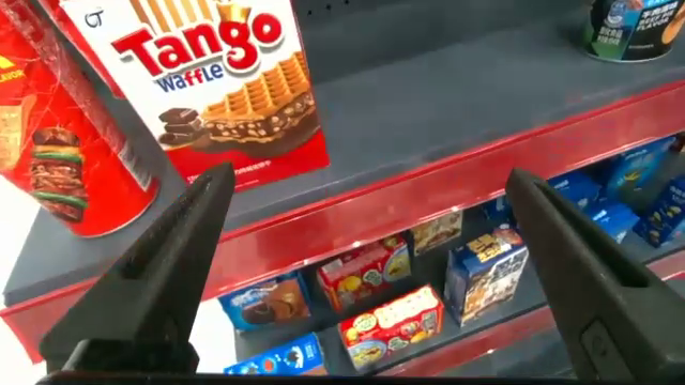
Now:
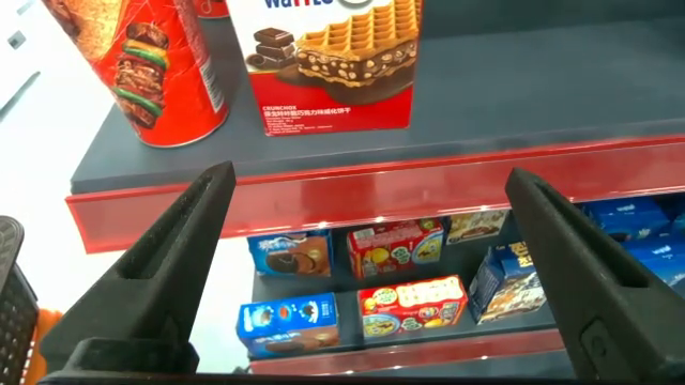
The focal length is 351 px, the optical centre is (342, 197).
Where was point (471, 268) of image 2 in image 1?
[440, 275]
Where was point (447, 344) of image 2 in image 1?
[437, 354]
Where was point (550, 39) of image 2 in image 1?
[445, 56]
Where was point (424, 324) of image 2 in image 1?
[410, 340]
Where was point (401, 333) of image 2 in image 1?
[391, 354]
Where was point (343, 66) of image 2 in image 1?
[251, 127]
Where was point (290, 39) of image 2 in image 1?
[194, 113]
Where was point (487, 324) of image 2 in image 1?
[469, 324]
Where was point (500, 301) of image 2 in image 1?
[473, 299]
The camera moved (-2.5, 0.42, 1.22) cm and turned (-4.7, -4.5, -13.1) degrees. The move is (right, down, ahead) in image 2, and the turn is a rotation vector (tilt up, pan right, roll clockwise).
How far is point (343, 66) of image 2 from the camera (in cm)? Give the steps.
In image 1: (251, 127)
Lens distortion: small
With the camera's turn undone = (251, 127) rotated by (4.7, 4.5, 13.1) degrees = (300, 82)
Shift in x = 300 - 343 = -43 px
Pixels from centre = 300 - 342 = -42 px
Depth = (focal length * move right - pixels from centre * move ahead) / shift = (351 * (-2.5) - (-42) * 1.22) / (-43) = (-877.5 - (-51.24)) / (-43) = -826.26 / (-43) = 19.2 cm
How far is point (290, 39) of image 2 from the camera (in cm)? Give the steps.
In image 1: (194, 113)
Lens distortion: small
With the camera's turn undone = (194, 113) rotated by (4.7, 4.5, 13.1) degrees = (248, 56)
Shift in x = 248 - 290 = -42 px
Pixels from centre = 248 - 342 = -94 px
Depth = (focal length * move right - pixels from centre * move ahead) / shift = (351 * (-2.5) - (-94) * 1.22) / (-42) = (-877.5 - (-114.68)) / (-42) = -762.82 / (-42) = 18.2 cm
